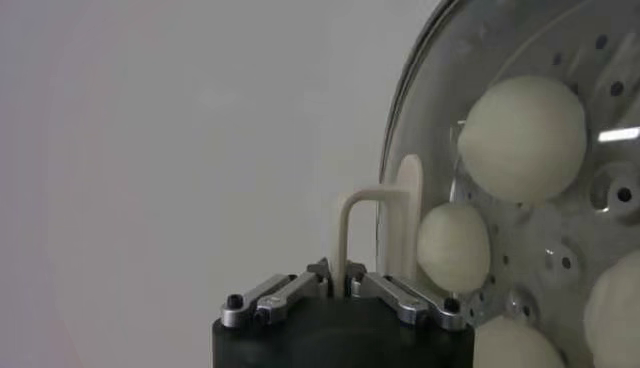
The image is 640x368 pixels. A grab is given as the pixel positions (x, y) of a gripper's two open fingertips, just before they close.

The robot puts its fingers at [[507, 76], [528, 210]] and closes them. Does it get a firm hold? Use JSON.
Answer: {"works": true}

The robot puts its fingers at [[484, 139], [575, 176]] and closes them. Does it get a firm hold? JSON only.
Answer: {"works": true}

